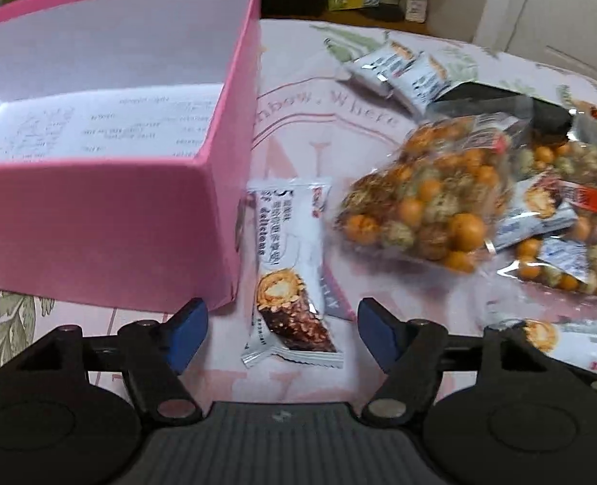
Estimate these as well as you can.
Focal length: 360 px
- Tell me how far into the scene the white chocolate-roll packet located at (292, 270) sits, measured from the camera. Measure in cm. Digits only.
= 16.4
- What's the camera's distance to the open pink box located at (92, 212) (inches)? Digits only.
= 4.0
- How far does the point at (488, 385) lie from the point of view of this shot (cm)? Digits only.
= 6.5
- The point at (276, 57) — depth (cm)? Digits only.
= 31.0
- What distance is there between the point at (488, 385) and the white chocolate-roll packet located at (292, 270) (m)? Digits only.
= 0.110
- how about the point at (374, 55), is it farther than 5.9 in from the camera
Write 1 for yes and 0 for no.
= 1
